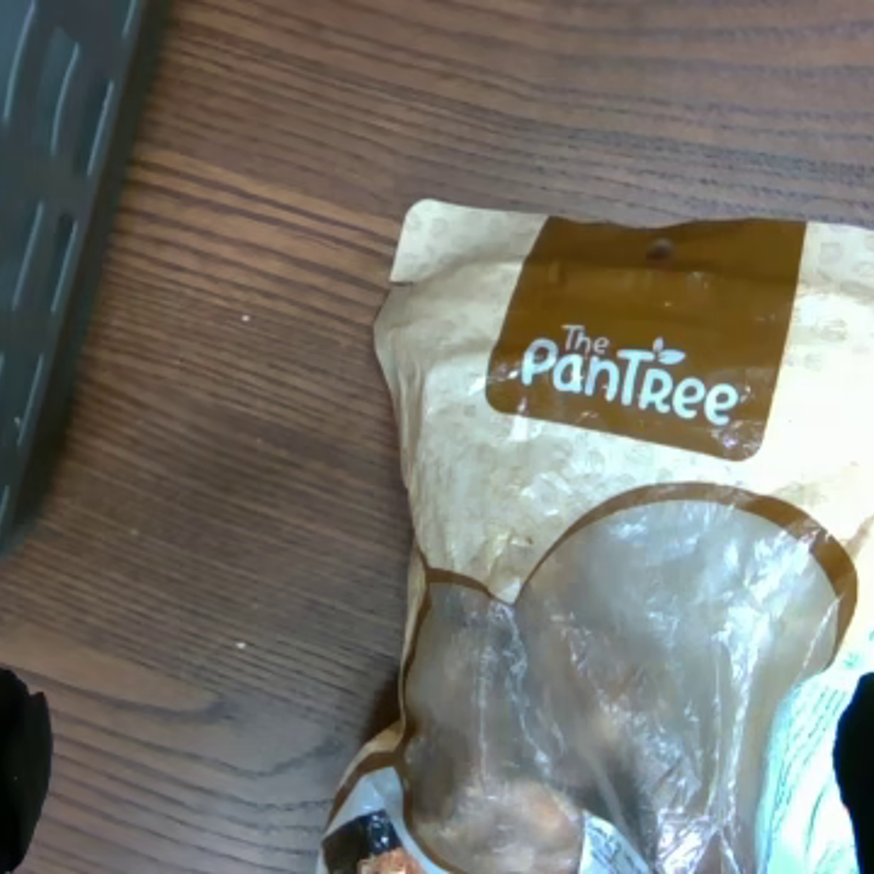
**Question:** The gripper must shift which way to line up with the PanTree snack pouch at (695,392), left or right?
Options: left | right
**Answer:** right

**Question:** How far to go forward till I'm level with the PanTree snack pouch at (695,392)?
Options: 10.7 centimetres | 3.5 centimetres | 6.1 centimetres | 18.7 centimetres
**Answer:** 10.7 centimetres

